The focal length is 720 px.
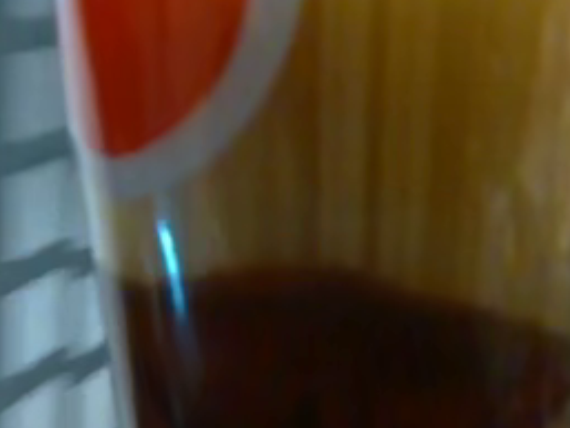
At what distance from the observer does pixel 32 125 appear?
22.8cm

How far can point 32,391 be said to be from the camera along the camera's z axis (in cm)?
24.4

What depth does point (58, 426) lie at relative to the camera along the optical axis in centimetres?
25.3

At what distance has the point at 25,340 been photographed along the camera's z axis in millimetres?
240

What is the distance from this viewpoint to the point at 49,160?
0.772 feet

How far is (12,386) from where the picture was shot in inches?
9.36

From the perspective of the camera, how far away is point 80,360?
0.257 meters

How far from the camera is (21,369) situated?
240mm

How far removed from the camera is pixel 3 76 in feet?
0.719
